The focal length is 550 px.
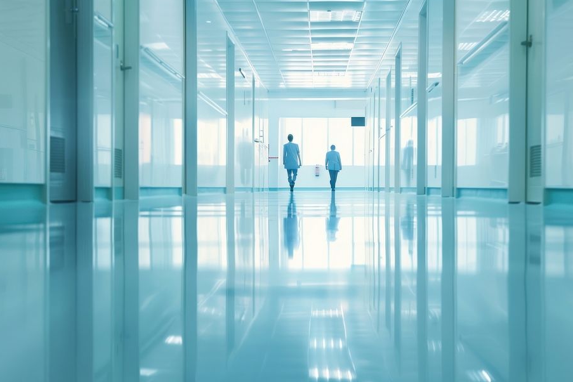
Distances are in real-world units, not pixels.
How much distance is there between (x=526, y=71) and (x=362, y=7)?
6.01m

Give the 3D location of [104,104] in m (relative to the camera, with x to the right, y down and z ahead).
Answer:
(-1.94, -0.92, 5.86)

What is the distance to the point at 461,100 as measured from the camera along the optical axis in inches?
300

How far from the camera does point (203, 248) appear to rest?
1845 mm

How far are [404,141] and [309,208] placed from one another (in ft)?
25.6

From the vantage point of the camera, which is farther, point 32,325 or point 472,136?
point 472,136

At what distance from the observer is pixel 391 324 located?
31.8 inches

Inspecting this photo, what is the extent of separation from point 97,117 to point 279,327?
5380 mm

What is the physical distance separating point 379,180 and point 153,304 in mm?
16621

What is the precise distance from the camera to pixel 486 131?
261 inches

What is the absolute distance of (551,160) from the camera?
4921 mm

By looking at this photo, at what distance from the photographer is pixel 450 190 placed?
8239 millimetres

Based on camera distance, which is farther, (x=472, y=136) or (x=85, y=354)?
(x=472, y=136)

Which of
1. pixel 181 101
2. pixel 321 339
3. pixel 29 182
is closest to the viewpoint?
pixel 321 339

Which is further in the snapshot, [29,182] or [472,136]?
[472,136]

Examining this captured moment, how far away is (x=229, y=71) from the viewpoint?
42.3 ft

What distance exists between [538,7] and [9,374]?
5.91 meters

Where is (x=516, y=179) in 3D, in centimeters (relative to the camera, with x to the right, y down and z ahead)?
(239, -12, 574)

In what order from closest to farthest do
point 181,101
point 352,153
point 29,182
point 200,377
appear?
1. point 200,377
2. point 29,182
3. point 181,101
4. point 352,153

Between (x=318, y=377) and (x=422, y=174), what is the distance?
1035 centimetres

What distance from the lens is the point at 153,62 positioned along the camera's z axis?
281 inches

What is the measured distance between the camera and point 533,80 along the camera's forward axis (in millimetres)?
5537

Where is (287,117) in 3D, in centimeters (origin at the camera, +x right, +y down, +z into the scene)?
(3, -331, 2465)
